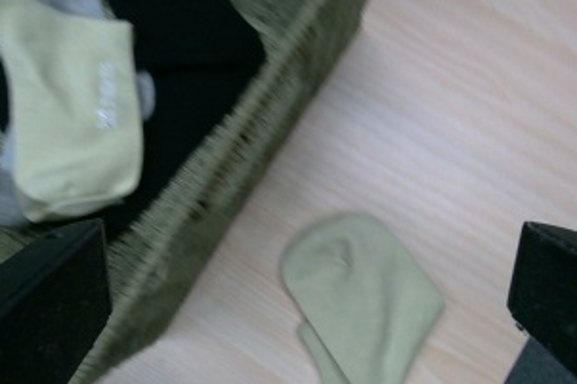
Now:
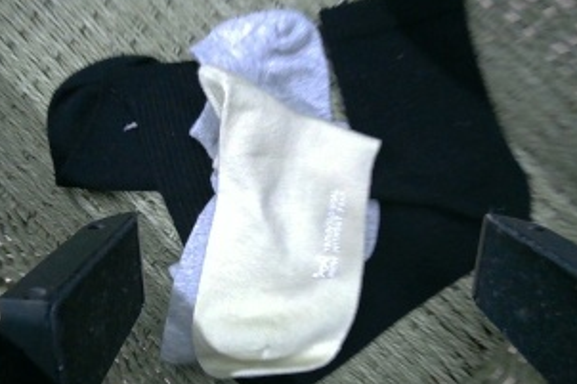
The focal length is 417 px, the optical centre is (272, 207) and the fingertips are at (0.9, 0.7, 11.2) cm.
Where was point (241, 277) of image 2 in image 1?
[43, 140]
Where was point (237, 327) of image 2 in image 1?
[46, 177]
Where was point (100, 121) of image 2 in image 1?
out of view
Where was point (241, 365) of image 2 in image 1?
[56, 206]
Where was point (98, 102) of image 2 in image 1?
out of view
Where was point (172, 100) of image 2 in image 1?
out of view
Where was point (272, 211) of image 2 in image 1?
[53, 82]
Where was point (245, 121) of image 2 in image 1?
[9, 14]
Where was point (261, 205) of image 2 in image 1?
[41, 78]
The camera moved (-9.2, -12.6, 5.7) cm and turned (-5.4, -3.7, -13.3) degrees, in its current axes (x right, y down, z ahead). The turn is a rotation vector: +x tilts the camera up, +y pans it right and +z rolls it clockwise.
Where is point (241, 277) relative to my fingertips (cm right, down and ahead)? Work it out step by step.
Same point in image 1: (43, 140)
Lens distortion: small
Without the rotation = (43, 140) rotated by (5.4, 3.7, 13.3) degrees = (97, 54)
Parallax in y = 54 - 277 = -223 px
Pixels from centre = 54 - 207 = -153 px
Depth = (focal length * move down - pixels from centre * move ahead) / parallax = (417 * (-12.6) - (-153) * 5.7) / (-223) = (-5254.2 - (-872.1)) / (-223) = -4382.1 / (-223) = 19.7 cm
Right of the camera = (x - centre x) * depth / focal length = (241 - 272) * 19.7 / 417 = -1.5 cm
Down from the camera = (y - centre y) * depth / focal length = (277 - 207) * 19.7 / 417 = 3.3 cm
From the fingertips = (right, down, depth) - fingertips = (-1.5, 3.3, 19.7) - (0.9, 0.7, 11.2) = (-2.4, 2.6, 8.5) cm
Between the fingers? no
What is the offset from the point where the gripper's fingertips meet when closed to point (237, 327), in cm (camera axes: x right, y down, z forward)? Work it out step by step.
Same point in image 1: (46, 177)
Lens distortion: small
Without the rotation = (46, 177) rotated by (5.4, 3.7, 13.3) degrees = (93, 91)
Parallax in y = 91 - 327 = -236 px
Pixels from centre = 91 - 207 = -116 px
Depth = (focal length * move down - pixels from centre * move ahead) / parallax = (417 * (-12.6) - (-116) * 5.7) / (-236) = (-5254.2 - (-661.2)) / (-236) = -4593 / (-236) = 19.5 cm
Right of the camera = (x - centre x) * depth / focal length = (237 - 272) * 19.5 / 417 = -1.6 cm
Down from the camera = (y - centre y) * depth / focal length = (327 - 207) * 19.5 / 417 = 5.6 cm
From the fingertips = (right, down, depth) - fingertips = (-1.6, 5.6, 19.5) - (0.9, 0.7, 11.2) = (-2.5, 4.9, 8.3) cm
Between the fingers? no
